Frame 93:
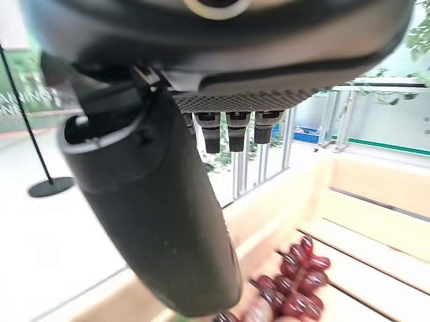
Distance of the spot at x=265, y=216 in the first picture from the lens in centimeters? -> Maybe 26.5 cm.
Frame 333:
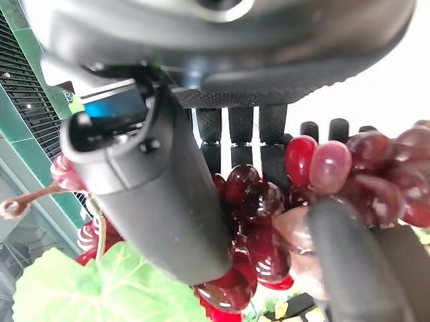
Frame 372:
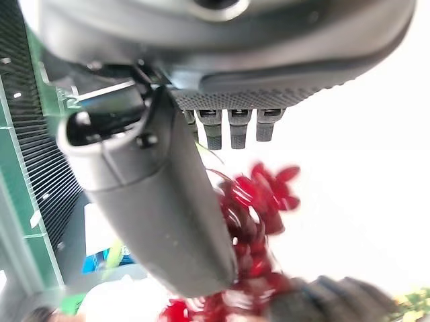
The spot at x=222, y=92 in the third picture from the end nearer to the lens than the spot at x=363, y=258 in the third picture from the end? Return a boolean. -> true
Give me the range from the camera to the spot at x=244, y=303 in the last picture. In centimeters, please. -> About 12.6 cm from the camera.
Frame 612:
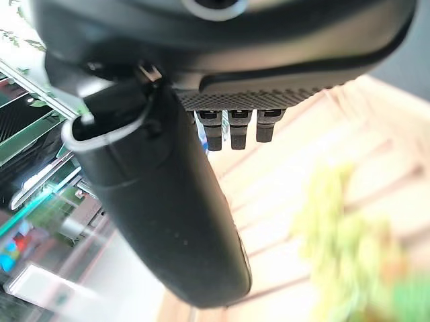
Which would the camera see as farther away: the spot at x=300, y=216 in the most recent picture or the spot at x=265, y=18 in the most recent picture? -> The spot at x=300, y=216 in the most recent picture is further.
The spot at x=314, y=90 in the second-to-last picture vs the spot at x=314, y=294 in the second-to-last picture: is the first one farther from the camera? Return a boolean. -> false
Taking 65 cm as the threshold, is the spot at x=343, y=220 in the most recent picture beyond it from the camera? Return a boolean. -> false
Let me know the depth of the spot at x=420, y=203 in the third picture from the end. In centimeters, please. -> I'd say 9.4 cm.
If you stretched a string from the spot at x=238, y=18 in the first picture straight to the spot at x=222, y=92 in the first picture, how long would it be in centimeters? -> roughly 2.4 cm
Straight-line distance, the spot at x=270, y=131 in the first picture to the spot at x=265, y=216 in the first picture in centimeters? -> About 14.6 cm, straight-line.
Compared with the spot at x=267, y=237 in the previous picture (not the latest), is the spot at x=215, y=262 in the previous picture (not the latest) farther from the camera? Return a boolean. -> false
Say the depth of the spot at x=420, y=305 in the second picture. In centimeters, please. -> Maybe 6.1 cm.
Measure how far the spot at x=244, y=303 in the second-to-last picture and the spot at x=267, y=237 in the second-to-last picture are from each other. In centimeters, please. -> About 4.8 cm.
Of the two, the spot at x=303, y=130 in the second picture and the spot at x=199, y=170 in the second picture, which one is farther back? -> Farther: the spot at x=303, y=130 in the second picture
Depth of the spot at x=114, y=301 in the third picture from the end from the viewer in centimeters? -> 8.4 cm from the camera.
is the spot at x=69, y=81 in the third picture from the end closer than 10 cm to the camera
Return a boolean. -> true
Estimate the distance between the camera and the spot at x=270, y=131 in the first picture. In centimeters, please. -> The camera is 15.4 cm from the spot at x=270, y=131 in the first picture.
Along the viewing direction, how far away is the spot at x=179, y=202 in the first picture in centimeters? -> Close to 6.3 cm.
